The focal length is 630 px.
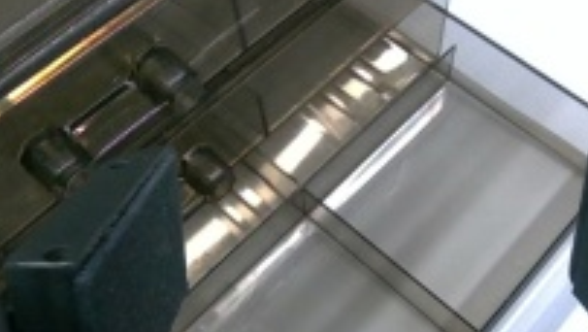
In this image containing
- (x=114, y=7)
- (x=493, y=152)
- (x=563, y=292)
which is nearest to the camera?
(x=114, y=7)

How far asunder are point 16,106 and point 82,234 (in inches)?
1.67

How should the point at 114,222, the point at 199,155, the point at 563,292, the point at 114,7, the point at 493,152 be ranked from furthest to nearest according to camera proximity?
the point at 493,152
the point at 563,292
the point at 199,155
the point at 114,7
the point at 114,222

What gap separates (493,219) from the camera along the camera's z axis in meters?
0.198

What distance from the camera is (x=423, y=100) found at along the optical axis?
223mm

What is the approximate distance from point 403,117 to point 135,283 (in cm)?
15.0

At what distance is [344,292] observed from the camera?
0.189m

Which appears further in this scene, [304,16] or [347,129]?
[347,129]

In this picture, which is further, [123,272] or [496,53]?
[496,53]

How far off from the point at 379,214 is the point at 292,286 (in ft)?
0.121

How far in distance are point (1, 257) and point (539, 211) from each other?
15.4 cm

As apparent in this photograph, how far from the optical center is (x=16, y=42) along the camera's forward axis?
0.370ft

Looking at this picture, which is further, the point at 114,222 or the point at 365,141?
the point at 365,141

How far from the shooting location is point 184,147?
0.498ft

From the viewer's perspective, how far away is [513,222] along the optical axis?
0.197 m

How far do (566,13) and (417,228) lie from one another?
0.370 feet

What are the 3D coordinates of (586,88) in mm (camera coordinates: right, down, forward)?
(105, -28, 223)

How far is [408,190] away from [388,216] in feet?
0.039

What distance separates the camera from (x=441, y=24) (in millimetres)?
208

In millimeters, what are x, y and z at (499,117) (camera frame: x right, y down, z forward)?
(71, -16, 217)

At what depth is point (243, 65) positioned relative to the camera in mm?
150

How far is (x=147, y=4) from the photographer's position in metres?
0.120

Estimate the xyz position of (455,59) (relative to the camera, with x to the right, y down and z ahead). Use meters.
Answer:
(0.055, -0.036, 0.214)
